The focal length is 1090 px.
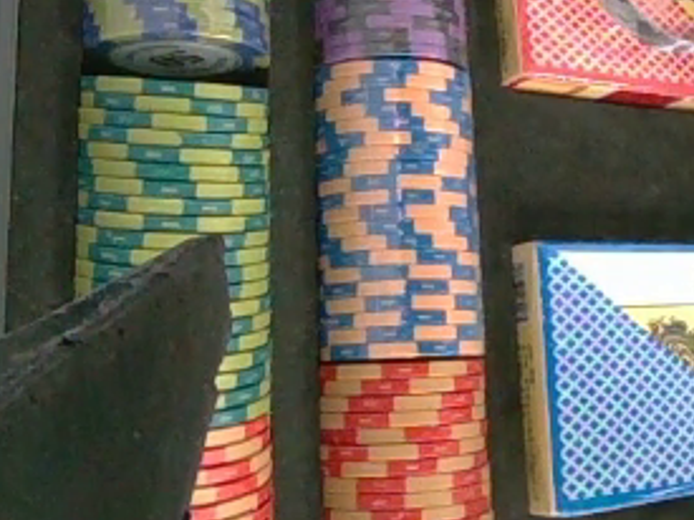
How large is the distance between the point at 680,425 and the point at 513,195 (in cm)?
7.3

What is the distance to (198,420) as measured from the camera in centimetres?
14.4

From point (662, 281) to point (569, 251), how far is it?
31mm

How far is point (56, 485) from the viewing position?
4.19 inches

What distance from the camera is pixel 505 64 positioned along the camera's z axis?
277 millimetres

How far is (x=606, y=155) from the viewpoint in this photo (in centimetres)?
29.0

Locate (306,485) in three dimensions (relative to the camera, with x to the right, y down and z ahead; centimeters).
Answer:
(-0.7, 4.7, 24.1)

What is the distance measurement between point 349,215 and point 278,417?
0.045 metres

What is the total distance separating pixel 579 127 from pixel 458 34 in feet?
0.169

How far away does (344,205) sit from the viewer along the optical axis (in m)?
0.245

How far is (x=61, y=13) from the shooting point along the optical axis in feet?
0.754

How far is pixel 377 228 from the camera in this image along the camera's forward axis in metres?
0.242

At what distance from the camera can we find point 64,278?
0.735 ft

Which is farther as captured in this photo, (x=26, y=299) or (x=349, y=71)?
(x=349, y=71)

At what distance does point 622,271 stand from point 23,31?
15.1cm

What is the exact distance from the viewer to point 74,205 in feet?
0.742

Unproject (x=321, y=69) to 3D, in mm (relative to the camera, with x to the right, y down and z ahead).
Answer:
(-5, -44, 251)

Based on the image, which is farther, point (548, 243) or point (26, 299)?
point (548, 243)

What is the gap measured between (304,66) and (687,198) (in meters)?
0.121

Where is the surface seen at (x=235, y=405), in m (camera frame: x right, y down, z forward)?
(-0.020, 0.027, 0.224)
